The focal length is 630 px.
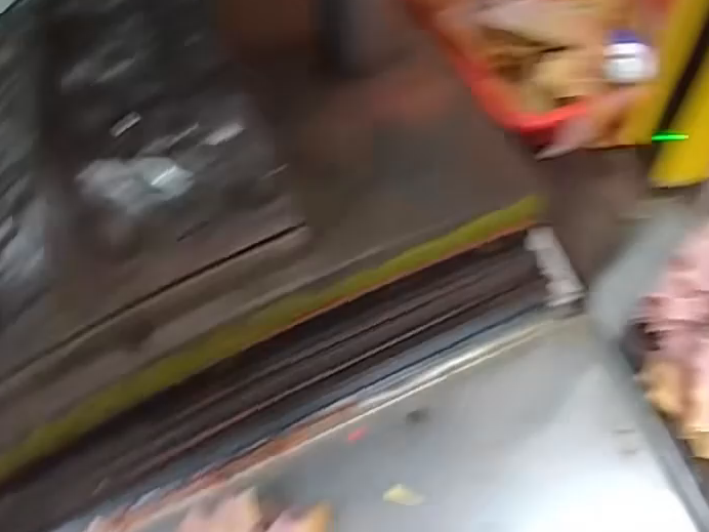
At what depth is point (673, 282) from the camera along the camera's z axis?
36.8 cm

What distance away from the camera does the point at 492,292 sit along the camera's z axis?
386mm

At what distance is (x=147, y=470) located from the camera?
1.184 feet

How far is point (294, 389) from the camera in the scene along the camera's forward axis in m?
0.370

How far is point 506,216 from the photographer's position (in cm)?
36.9

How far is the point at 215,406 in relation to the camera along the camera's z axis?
0.359 metres

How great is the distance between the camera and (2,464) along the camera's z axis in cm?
32.0

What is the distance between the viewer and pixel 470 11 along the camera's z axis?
47.5cm

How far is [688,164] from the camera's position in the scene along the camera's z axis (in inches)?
8.60

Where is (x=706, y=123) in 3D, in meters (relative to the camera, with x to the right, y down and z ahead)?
(0.123, -0.058, 0.201)
